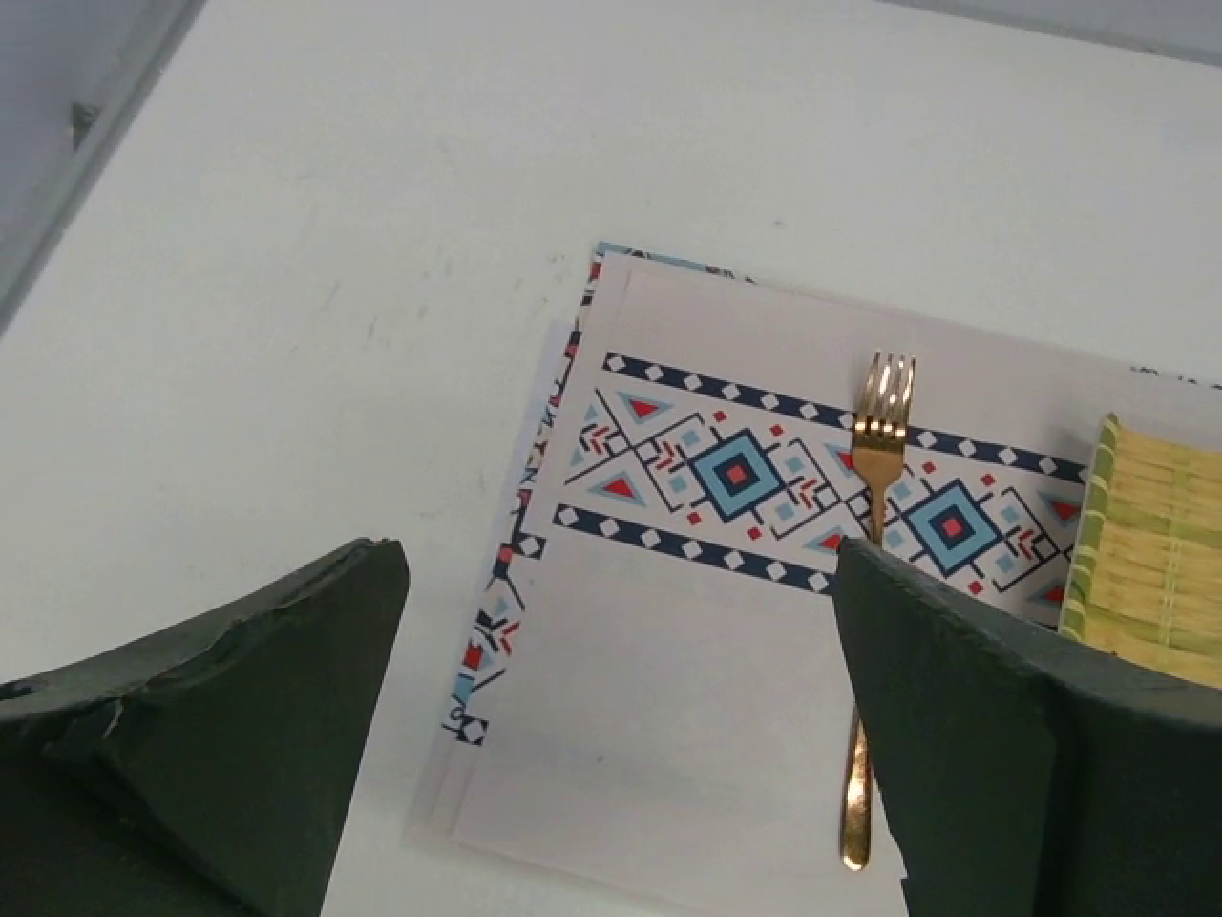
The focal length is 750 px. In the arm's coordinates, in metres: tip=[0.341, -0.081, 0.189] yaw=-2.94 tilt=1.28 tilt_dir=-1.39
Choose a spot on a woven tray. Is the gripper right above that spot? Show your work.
Woven tray: at (1142, 597)
Spot straight below the gripper: (589, 674)
Gap right in the image ≈ 0.224 m
Gap up in the image ≈ 0.030 m
Image right, in the arm's axes = (cos(yaw), sin(yaw)) = (cos(-2.94), sin(-2.94)) = (-0.980, -0.200)
Image up, in the arm's axes = (-sin(yaw), cos(yaw)) = (0.200, -0.980)
Move = gap right × image right + gap up × image up = 0.224 × (-0.980, -0.200) + 0.030 × (0.200, -0.980) = (-0.214, -0.074) m
Goal = tip + move = (0.341, -0.081) + (-0.214, -0.074) = (0.127, -0.155) m
Length of the move = √((-0.214)² + (-0.074)²) = 0.226 m
Lined up (within 0.02 m)? 0.226 ≥ 0.02, so no
